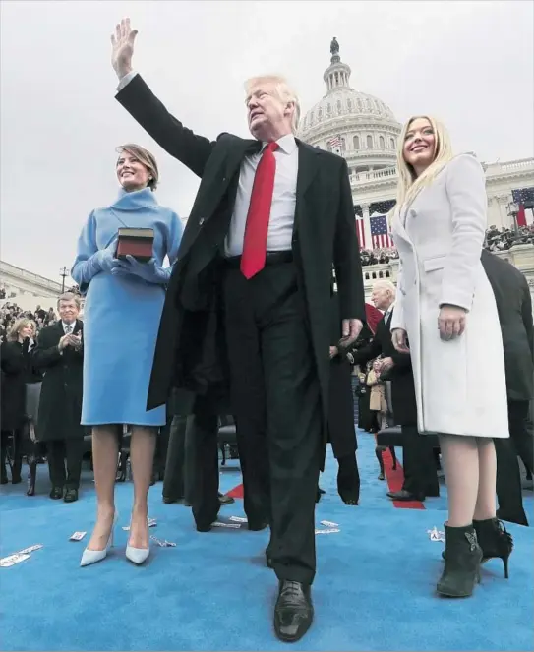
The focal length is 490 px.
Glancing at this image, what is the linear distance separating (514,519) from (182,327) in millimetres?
2108

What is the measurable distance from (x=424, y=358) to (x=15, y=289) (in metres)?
45.9

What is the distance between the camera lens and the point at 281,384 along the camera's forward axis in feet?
5.43

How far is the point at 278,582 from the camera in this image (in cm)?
163

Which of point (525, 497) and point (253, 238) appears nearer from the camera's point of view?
point (253, 238)

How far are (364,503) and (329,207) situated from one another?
2469 mm

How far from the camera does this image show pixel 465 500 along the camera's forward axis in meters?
1.71

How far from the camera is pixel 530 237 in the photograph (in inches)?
1046

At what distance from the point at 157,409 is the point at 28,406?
359cm

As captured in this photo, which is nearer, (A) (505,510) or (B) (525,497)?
(A) (505,510)

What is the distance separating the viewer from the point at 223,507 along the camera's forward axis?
3.26 m

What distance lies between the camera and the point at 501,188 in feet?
152

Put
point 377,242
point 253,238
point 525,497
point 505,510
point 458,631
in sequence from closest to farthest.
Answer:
point 458,631
point 253,238
point 505,510
point 525,497
point 377,242

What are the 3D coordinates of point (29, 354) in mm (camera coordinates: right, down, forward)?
(-2848, 343, 5828)

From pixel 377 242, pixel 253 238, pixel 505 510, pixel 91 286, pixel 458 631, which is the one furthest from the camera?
pixel 377 242

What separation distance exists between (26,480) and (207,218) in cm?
486

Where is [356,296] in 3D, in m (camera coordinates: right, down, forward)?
(0.33, -0.11, 1.78)

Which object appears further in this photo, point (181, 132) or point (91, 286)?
point (91, 286)

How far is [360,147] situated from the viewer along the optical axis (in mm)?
65375

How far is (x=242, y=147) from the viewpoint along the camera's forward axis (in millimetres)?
1833

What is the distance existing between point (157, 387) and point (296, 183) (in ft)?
2.96

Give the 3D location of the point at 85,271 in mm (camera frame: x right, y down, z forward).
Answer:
(-848, -252, 2260)

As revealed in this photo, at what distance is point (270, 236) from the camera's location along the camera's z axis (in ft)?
5.65
